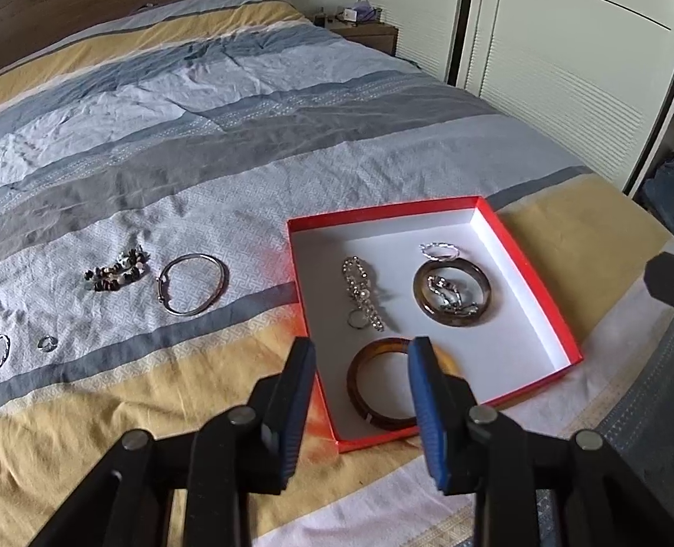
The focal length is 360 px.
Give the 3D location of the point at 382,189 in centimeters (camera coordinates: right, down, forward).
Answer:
(5.2, -9.7, 41.1)

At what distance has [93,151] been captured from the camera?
498 millimetres

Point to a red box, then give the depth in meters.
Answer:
(519, 262), 0.309 meters

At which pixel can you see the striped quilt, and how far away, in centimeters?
(131, 139), 51.2 centimeters

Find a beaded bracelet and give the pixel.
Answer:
(116,269)

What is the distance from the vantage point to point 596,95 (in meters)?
0.84

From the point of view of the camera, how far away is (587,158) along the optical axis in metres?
0.99

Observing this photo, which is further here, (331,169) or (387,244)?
(331,169)

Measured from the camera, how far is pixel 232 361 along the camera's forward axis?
27.5cm

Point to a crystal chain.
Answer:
[361, 292]

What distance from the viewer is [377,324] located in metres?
0.30

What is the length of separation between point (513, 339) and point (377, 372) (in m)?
0.13

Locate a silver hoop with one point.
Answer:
(440, 251)

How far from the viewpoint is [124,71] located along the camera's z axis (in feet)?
2.62

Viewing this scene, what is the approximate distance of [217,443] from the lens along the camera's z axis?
7.0 cm

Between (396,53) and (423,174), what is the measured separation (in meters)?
1.60

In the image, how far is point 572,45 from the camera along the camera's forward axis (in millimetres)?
830

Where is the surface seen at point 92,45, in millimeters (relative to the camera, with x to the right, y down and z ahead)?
(-930, -814, 904)

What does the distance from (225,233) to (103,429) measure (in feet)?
0.74

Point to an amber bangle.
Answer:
(367, 395)

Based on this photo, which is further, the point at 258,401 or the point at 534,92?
the point at 534,92

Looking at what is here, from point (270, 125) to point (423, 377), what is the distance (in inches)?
20.01

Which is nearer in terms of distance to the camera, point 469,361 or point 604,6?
point 469,361
